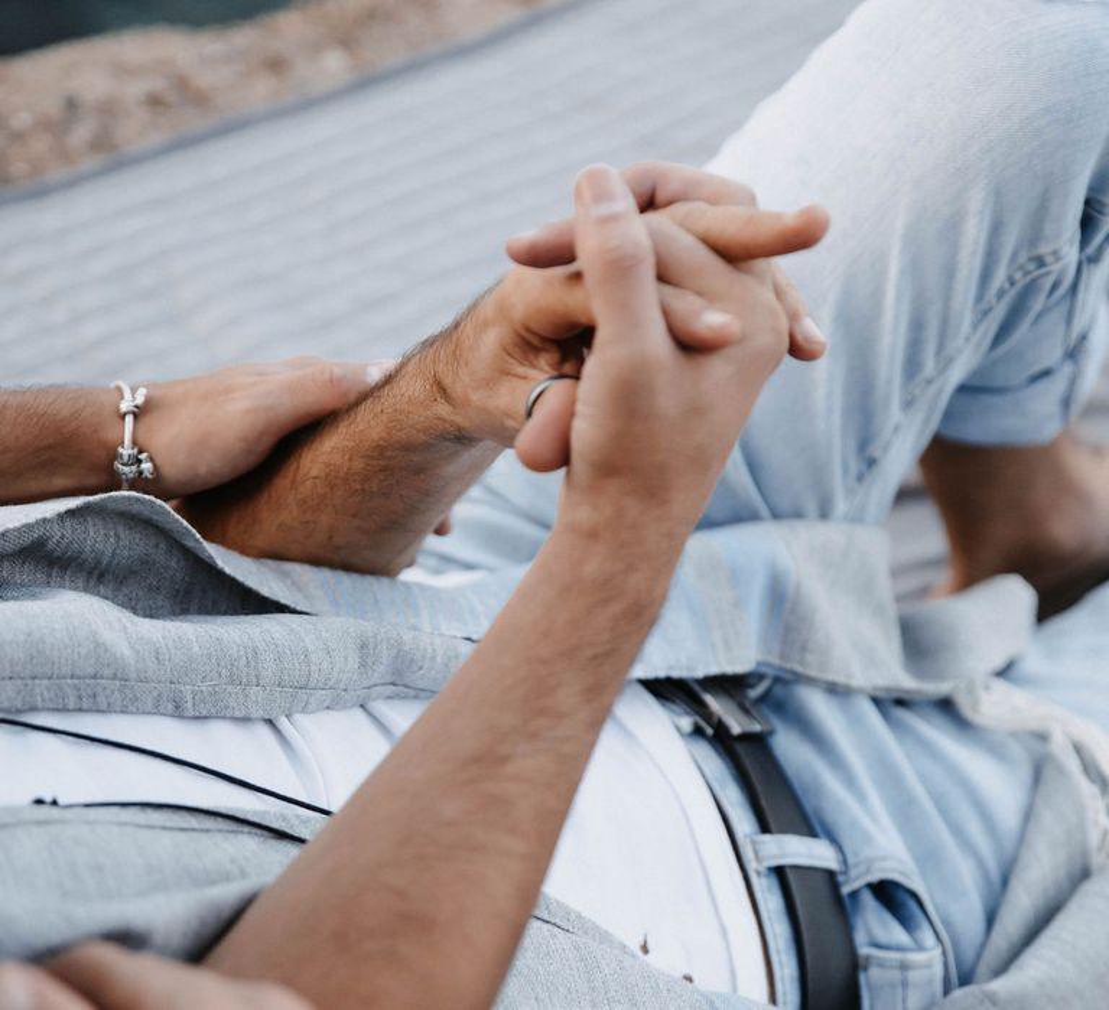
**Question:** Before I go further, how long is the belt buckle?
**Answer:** About 0.054 metres.

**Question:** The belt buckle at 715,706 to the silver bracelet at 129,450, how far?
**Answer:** ~0.275 metres

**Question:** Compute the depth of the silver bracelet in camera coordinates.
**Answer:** Roughly 0.820 metres from the viewpoint.

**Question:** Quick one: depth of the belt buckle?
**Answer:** 0.779 metres from the camera.

